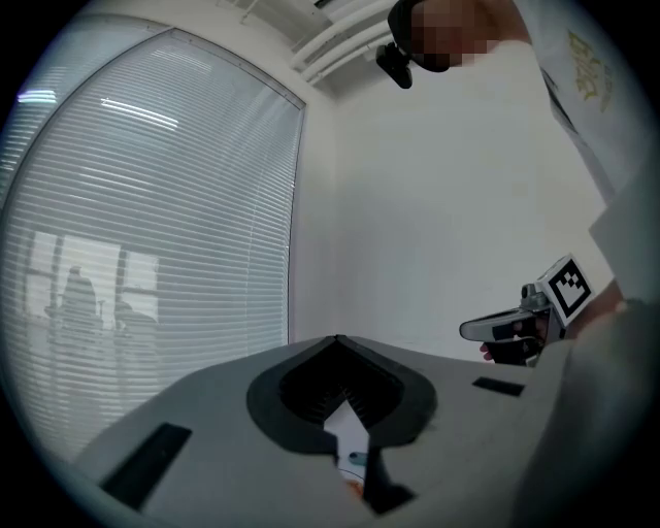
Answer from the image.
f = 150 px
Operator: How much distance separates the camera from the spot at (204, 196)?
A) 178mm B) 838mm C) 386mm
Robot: C)
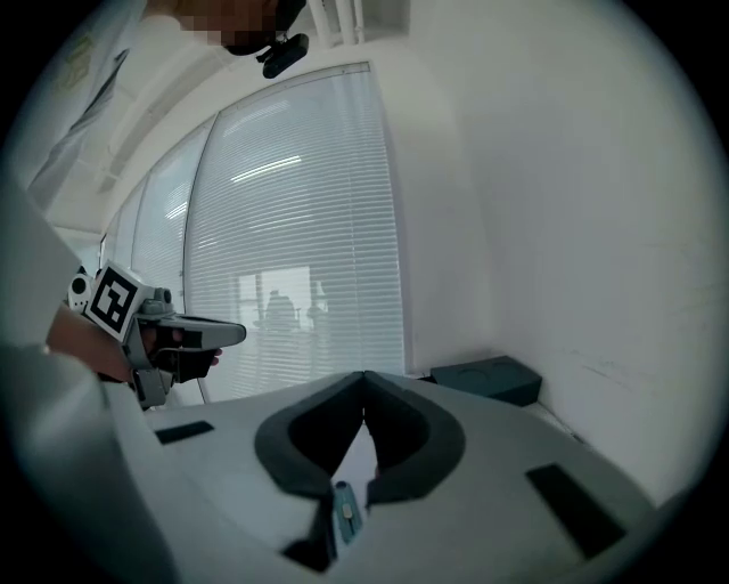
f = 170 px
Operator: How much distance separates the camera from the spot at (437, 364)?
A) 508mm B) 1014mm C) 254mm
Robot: A)
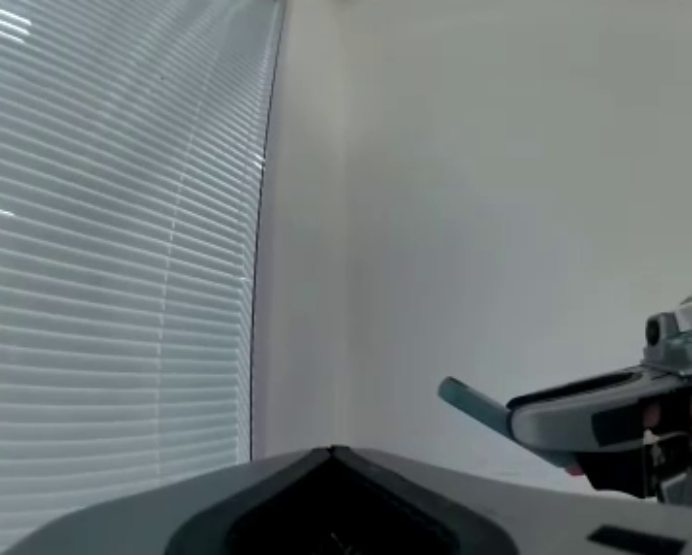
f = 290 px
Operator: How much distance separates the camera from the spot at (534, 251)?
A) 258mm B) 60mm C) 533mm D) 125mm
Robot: C)
